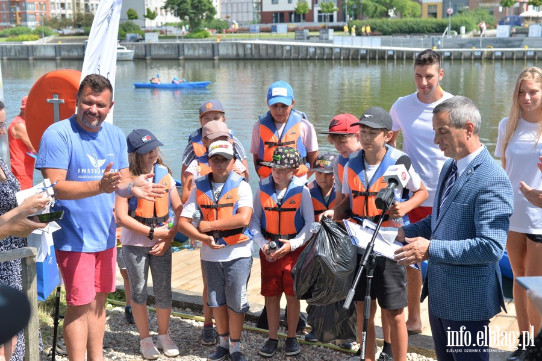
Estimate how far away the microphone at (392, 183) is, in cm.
369.1
